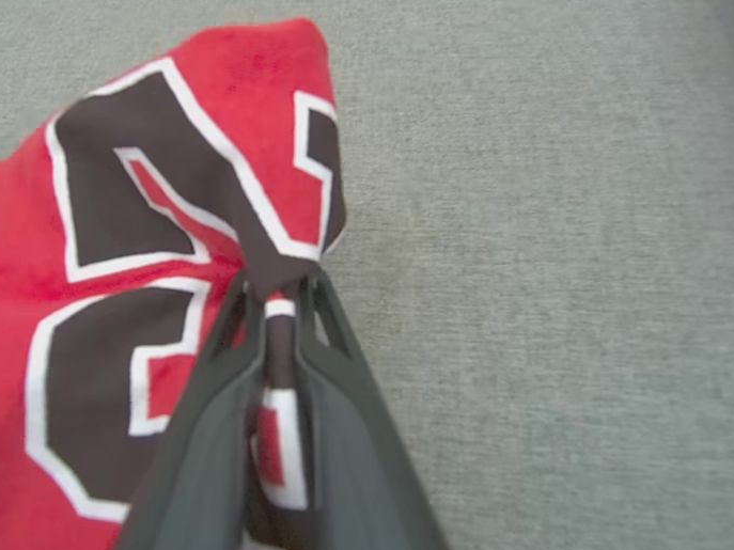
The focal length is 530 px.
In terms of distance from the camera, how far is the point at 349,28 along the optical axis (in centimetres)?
21.9

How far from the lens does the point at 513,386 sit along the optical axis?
0.148 metres

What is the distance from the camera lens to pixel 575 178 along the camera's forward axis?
0.181 metres

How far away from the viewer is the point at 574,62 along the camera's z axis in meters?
0.209

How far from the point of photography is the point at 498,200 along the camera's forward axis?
6.91 inches

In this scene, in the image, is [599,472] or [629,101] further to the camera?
[629,101]

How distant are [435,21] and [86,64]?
15.2 cm

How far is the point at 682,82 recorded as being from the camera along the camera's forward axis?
0.205m

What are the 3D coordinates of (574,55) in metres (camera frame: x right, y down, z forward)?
(0.077, -0.083, 0.211)

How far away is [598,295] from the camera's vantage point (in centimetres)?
16.1

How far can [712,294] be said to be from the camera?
16.3cm

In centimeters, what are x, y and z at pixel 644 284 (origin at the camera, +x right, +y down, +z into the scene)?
(7.6, 0.2, 16.4)

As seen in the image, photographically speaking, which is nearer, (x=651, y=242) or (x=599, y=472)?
(x=599, y=472)

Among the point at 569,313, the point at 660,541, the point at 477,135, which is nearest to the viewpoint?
the point at 660,541

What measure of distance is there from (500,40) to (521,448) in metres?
0.155

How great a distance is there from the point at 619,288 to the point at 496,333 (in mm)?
38

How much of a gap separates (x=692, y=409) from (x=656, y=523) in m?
0.030

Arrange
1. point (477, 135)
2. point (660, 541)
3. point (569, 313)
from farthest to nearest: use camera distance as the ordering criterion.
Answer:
point (477, 135)
point (569, 313)
point (660, 541)

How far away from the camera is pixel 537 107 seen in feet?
0.643

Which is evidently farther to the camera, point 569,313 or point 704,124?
point 704,124

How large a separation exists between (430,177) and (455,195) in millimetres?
11

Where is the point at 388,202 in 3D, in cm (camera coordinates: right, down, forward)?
(0.7, -2.3, 17.3)

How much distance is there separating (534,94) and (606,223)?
0.188 ft
